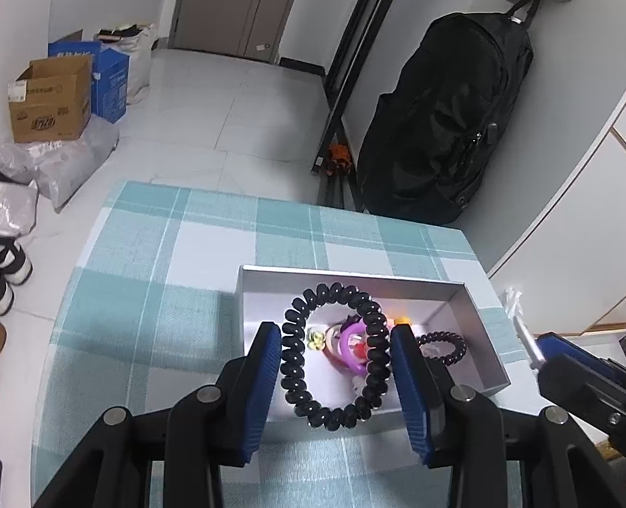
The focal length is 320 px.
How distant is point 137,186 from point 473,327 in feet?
1.141

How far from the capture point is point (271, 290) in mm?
218

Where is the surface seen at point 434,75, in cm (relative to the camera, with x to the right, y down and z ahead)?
(19.8, -30.0, 45.4)

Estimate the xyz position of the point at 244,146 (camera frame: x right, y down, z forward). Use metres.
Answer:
(-0.275, -0.428, 1.223)

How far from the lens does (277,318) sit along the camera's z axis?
0.795 ft

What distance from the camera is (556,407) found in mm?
60

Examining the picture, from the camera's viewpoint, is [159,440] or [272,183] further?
[272,183]

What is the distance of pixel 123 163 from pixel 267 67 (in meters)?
1.538

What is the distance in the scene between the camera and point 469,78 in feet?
1.278

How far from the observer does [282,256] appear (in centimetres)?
30.2

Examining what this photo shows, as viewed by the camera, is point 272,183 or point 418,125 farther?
point 272,183

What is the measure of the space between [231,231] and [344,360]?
0.162m

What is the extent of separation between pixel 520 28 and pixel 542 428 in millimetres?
611

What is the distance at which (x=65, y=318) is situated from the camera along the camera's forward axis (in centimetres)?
18.5

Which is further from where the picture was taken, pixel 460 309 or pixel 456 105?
pixel 456 105

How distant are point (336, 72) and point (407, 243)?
6.462 ft

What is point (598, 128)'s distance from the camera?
29.0 centimetres

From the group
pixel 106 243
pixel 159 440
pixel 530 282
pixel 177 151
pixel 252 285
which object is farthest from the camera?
pixel 177 151

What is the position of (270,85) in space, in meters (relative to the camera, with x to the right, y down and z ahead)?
(-0.276, -1.036, 1.793)

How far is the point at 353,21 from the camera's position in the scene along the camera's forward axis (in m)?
1.695

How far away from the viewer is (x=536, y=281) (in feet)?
1.788

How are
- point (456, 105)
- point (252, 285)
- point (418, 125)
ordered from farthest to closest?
point (418, 125) → point (456, 105) → point (252, 285)

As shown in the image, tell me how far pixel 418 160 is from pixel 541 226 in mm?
235
